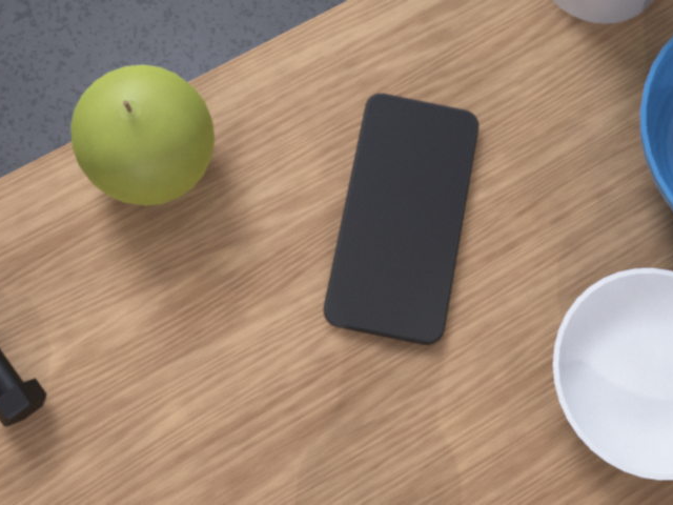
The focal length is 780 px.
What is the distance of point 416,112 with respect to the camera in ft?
1.63

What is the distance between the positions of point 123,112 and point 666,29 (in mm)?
362

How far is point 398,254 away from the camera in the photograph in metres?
0.47

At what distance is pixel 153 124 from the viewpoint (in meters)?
0.42

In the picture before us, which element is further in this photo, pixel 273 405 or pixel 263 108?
pixel 263 108

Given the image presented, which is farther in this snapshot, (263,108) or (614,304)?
(263,108)

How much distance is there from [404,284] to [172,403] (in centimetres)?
15.4

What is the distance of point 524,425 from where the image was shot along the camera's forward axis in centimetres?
46.1

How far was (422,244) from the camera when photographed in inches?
18.75

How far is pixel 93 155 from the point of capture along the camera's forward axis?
0.42 meters

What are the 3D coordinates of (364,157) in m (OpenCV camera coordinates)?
(0.018, -0.060, 0.488)

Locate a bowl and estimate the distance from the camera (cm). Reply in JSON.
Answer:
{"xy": [656, 374], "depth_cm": 46.7}

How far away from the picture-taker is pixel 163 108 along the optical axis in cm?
42.3

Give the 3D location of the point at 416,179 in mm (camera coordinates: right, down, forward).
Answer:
(50, -46, 486)

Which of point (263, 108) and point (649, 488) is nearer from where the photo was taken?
point (649, 488)

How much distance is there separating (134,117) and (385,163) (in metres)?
0.16

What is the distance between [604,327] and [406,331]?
0.12 m

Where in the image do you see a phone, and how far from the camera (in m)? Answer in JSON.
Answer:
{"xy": [402, 220], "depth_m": 0.479}

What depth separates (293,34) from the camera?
1.689ft
